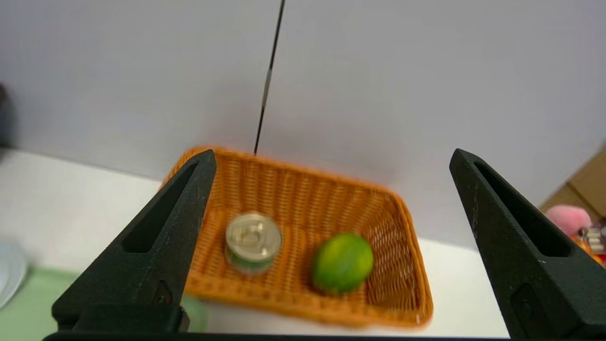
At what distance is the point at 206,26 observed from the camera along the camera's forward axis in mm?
313

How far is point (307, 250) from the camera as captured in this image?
420 mm

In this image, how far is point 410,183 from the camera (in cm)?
43.7

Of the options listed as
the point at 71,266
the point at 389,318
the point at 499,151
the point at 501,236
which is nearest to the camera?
the point at 501,236

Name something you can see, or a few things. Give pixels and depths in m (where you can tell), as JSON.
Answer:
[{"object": "pink toy", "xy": [567, 219], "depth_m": 1.021}, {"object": "cardboard box", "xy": [584, 186]}]

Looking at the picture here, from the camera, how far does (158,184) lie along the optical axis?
1.505ft

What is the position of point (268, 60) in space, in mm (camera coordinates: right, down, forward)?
(-40, -123, 331)

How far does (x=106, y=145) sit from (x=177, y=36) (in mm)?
202

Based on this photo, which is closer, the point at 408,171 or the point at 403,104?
the point at 403,104

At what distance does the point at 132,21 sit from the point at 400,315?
39.6 centimetres

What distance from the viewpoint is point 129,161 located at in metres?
0.436

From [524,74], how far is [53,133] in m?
0.586

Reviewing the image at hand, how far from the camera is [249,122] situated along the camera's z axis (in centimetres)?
38.3

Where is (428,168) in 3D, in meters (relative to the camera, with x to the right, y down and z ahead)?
(0.167, -0.008, 0.418)

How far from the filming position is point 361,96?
354 millimetres

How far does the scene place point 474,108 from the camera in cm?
35.9

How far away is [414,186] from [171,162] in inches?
13.70

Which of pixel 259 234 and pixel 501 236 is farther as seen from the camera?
pixel 259 234
